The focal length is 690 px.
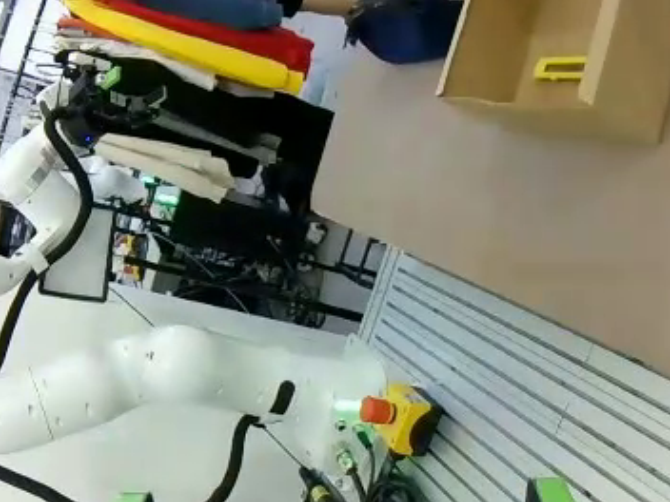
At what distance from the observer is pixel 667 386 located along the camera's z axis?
24.24 inches

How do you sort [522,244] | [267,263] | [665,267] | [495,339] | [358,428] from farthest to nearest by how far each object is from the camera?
[267,263]
[358,428]
[495,339]
[522,244]
[665,267]

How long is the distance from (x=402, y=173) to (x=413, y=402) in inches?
12.35

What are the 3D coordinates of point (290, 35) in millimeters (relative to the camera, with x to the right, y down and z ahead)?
(-140, -687, 2120)

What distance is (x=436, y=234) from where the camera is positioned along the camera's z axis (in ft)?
2.678

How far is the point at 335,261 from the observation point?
3.201 metres

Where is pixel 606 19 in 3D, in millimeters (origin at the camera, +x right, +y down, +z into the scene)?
(213, -186, 499)

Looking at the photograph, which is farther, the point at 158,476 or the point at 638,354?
the point at 158,476

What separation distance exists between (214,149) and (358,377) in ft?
4.314

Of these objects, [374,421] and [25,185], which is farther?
[25,185]

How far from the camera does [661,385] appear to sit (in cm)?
62.1

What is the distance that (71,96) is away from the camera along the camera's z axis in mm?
1054

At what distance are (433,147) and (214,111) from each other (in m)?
1.344

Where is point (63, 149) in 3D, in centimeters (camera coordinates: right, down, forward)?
(-43.1, -16.7, 103.8)

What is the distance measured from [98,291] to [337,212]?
469mm

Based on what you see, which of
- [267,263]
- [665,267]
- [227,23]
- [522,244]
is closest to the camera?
[665,267]

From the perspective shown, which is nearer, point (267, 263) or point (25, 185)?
point (25, 185)

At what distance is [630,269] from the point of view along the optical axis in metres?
0.533

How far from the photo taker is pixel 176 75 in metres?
1.983

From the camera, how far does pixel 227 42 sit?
2000 millimetres

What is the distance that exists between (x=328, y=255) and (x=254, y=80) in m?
1.397

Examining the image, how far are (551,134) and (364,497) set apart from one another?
608mm

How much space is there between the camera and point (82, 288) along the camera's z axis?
3.907 ft
